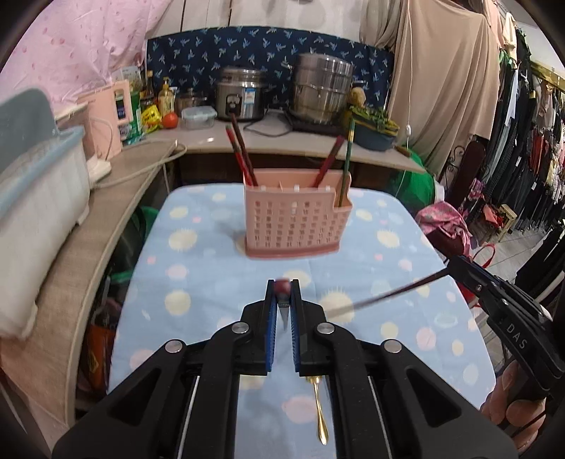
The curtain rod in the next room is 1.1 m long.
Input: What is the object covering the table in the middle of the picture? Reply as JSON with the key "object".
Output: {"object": "tablecloth"}
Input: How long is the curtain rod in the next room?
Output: The curtain rod in the next room is 1.1 m long.
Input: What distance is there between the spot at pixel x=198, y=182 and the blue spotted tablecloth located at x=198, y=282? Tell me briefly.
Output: Looks like 25.1 inches.
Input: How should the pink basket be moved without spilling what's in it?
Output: Keep it upright and level
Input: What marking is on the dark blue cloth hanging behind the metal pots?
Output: Small light-coloured shapes
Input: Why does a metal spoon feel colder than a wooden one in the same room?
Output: Metal conducts heat away from your hand faster than wood does.
